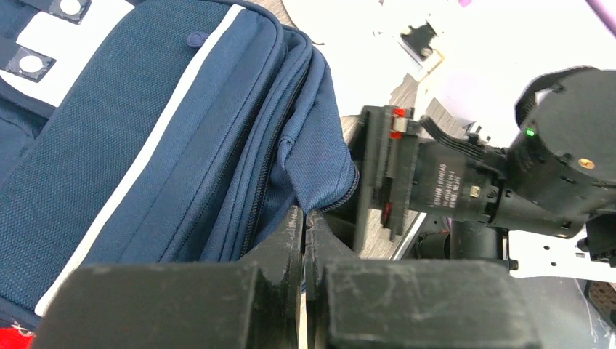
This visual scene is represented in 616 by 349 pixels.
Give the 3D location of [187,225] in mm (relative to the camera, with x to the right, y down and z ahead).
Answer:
(-56, 23, 146)

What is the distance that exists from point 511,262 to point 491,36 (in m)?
0.371

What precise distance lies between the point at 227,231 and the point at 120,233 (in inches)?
2.10

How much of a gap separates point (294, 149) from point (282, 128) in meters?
0.017

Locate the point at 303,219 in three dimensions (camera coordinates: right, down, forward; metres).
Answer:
(-0.002, 0.017, 0.125)

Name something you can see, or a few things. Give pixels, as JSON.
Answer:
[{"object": "student bag", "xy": [144, 153]}]

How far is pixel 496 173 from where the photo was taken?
0.200 m

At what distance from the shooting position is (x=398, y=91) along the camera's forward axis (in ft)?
1.914

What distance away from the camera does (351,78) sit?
0.513 metres

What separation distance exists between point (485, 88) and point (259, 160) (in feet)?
1.905

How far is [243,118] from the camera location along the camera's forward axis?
0.526ft

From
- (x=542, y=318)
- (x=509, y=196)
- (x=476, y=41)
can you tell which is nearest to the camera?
(x=509, y=196)

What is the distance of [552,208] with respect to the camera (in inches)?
6.63

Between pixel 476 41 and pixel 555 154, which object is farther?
pixel 476 41

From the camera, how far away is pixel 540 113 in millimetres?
146

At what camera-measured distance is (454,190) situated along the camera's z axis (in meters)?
0.210

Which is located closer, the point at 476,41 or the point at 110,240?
the point at 110,240

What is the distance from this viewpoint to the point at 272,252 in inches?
3.50
